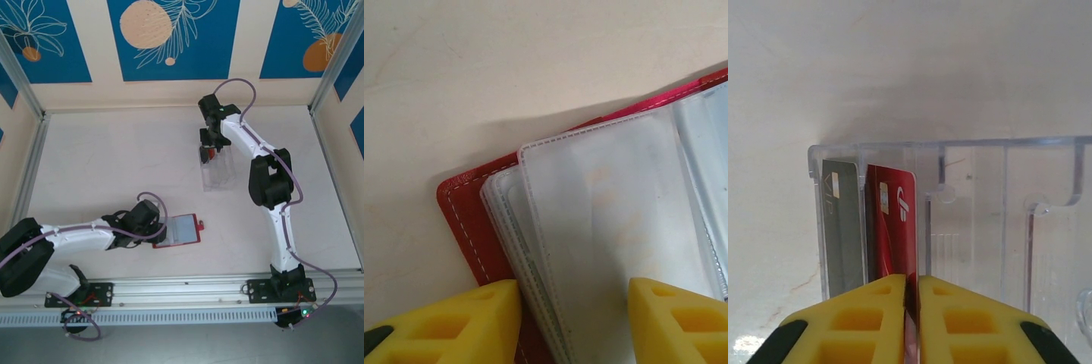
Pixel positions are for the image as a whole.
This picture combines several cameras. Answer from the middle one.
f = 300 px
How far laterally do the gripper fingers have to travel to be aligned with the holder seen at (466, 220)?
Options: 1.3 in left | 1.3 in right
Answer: 1.3 in left
